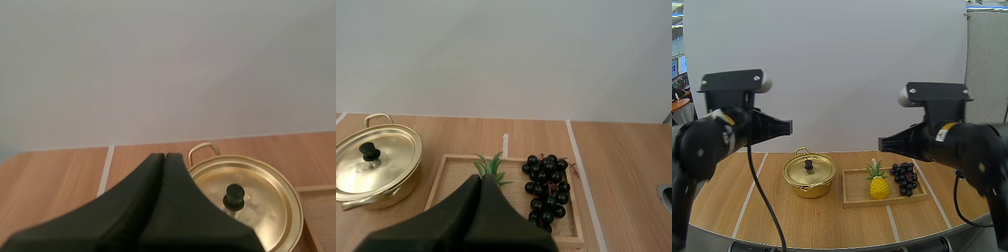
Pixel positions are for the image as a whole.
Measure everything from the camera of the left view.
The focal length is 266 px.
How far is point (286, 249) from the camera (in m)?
0.295
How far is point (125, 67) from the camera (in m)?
0.443
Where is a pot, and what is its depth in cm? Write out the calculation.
Pixel: (258, 205)
Edges: (215, 156), (298, 240)
Size in the image = √((298 - 215)² + (240 - 156)²) = 118 px
Actual size ≈ 15.7 cm
Depth = focal length · actual size / size in the image = 266 · 15.7 / 118 = 35.4 cm
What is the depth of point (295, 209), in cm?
33.5
